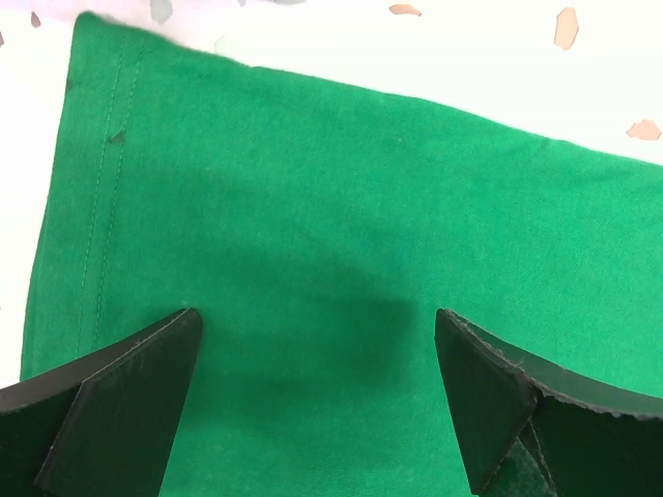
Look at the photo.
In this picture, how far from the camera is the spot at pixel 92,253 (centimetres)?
14.4cm

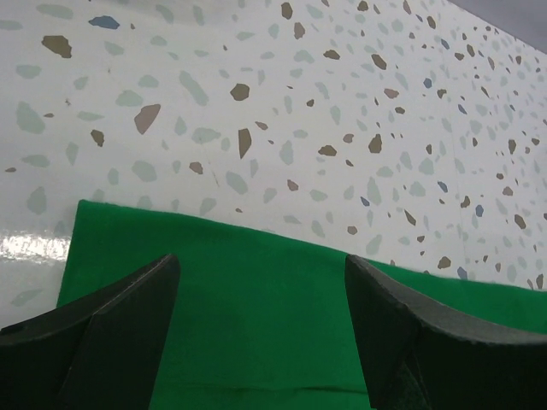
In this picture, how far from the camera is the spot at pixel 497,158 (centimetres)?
40.3cm

